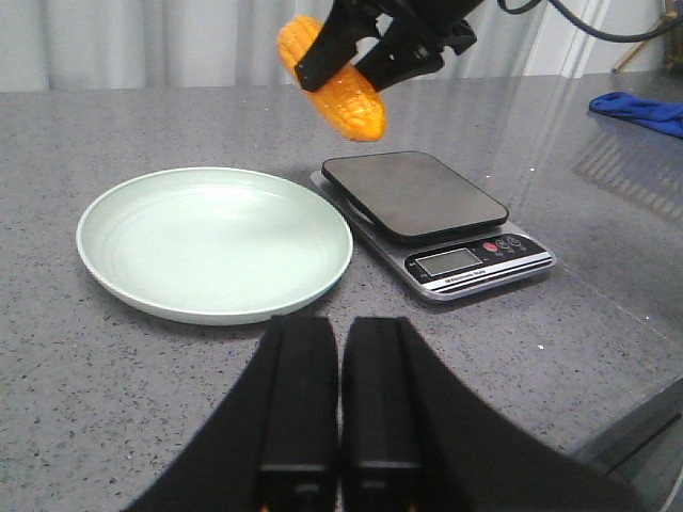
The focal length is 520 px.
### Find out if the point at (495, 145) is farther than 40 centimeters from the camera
Yep

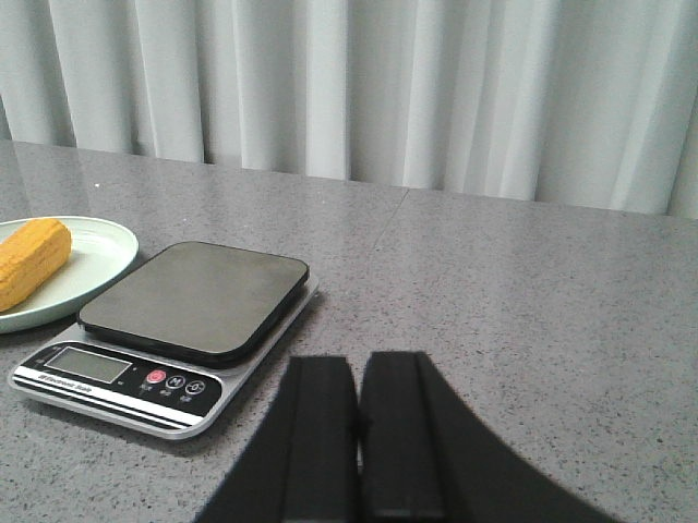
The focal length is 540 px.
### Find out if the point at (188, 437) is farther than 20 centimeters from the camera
Yep

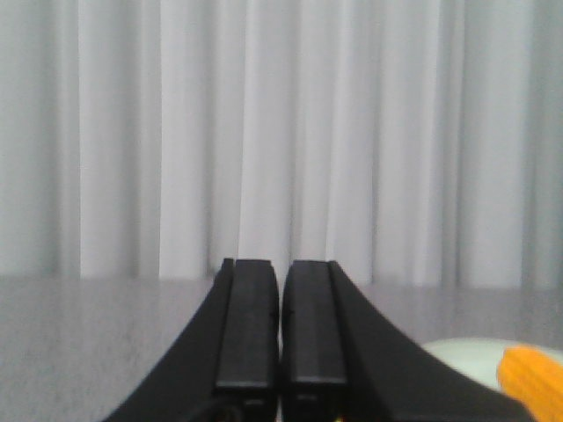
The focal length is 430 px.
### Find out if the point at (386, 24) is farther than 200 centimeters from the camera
Nope

